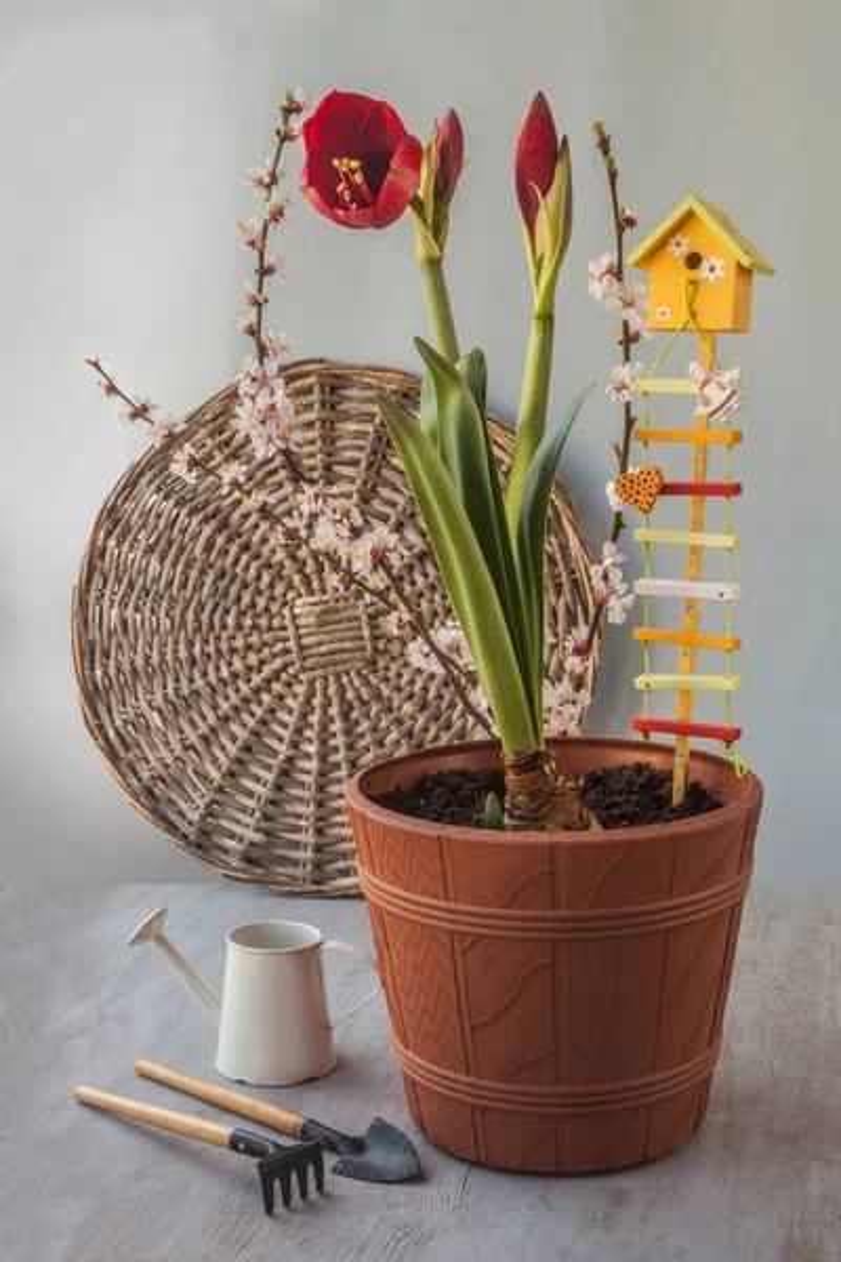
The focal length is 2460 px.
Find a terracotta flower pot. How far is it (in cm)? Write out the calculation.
Position in the image: (558, 966)
Opposite edges: (490, 743), (587, 1168)
Size in the image = √((587 − 490)² + (1168 − 743)²) = 436 px
Physical size ≈ 24.4 cm
Depth = focal length × physical size ÷ size in the image = 2460 × 24.4 ÷ 436 = 137.7 cm
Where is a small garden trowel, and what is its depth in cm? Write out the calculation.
Position in the image: (352, 1149)
Opposite edges: (135, 1065), (419, 1170)
Size in the image = √((419 − 135)² + (1170 − 1065)²) = 303 px
Physical size ≈ 17.5 cm
Depth = focal length × physical size ÷ size in the image = 2460 × 17.5 ÷ 303 = 142.1 cm
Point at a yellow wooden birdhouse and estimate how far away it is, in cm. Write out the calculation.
Position in the image: (699, 270)
Opposite edges: (680, 205), (718, 331)
Size in the image = √((718 − 680)² + (331 − 205)²) = 132 px
Physical size ≈ 7.7 cm
Depth = focal length × physical size ÷ size in the image = 2460 × 7.7 ÷ 132 = 143.5 cm
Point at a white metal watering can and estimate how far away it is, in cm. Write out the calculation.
Position in the image: (265, 1000)
Opposite edges: (158, 907), (335, 1059)
Size in the image = √((335 − 158)² + (1059 − 907)²) = 233 px
Physical size ≈ 14.4 cm
Depth = focal length × physical size ÷ size in the image = 2460 × 14.4 ÷ 233 = 152.0 cm
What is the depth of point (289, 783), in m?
1.987
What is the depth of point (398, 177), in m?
1.342
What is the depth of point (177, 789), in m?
2.010
